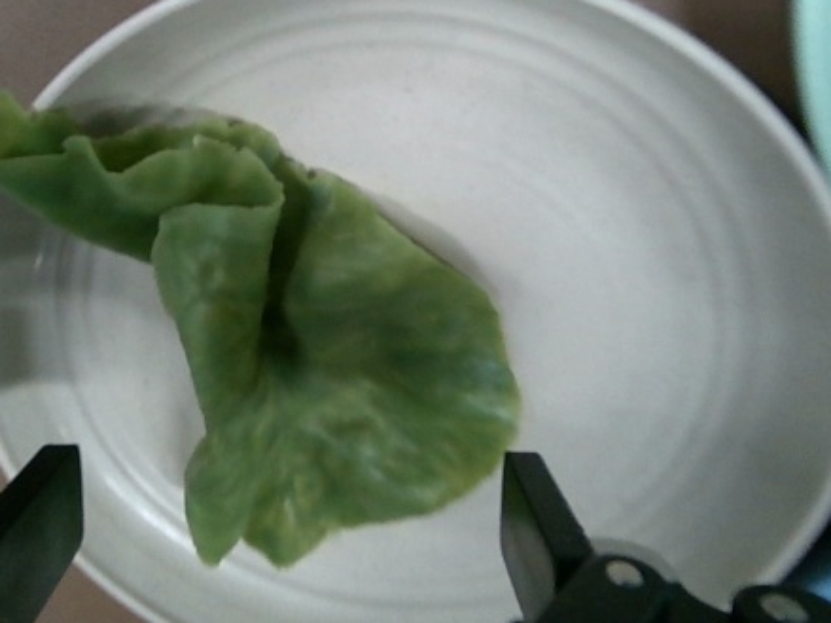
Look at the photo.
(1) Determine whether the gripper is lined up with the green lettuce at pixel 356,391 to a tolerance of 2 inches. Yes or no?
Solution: Yes.
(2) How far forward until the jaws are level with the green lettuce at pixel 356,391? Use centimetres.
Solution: Approx. 0.9 centimetres.
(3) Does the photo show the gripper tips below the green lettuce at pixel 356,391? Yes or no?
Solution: Yes.
